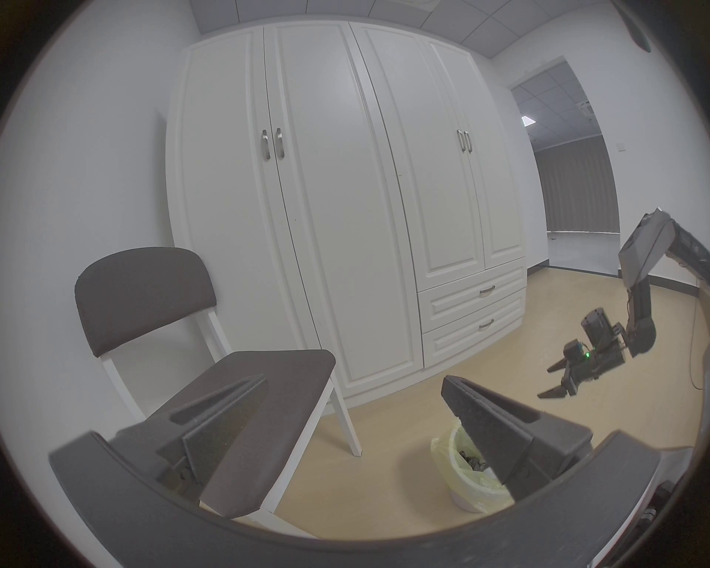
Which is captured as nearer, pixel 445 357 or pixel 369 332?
pixel 369 332

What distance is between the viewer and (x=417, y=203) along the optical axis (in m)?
0.660

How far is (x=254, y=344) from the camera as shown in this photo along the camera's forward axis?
1.973 ft

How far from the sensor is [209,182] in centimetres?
47.7

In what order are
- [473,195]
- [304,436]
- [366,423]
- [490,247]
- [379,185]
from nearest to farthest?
[304,436], [379,185], [366,423], [473,195], [490,247]

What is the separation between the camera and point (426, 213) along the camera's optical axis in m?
0.676

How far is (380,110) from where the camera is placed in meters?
0.563

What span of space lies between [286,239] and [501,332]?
1.199 meters

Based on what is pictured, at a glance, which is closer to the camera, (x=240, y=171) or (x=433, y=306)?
(x=240, y=171)

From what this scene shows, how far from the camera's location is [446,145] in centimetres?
65.0

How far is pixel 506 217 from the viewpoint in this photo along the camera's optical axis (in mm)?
793

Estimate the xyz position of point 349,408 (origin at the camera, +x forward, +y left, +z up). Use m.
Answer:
(0.756, 0.021, -0.542)

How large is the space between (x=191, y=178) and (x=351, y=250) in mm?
597

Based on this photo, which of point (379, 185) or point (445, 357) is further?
point (445, 357)

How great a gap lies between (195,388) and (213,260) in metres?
0.379

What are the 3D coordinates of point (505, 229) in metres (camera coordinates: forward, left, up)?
(0.801, -0.769, 0.281)

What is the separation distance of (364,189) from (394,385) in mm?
798

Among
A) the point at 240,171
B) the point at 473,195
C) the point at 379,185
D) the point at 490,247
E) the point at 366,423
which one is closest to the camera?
the point at 240,171

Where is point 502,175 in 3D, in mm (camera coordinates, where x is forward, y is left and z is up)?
(750, -766, 565)

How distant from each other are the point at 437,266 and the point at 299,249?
0.524 m

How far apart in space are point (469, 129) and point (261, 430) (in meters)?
1.255

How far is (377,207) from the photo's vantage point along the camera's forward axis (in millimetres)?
627

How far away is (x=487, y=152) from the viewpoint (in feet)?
2.316
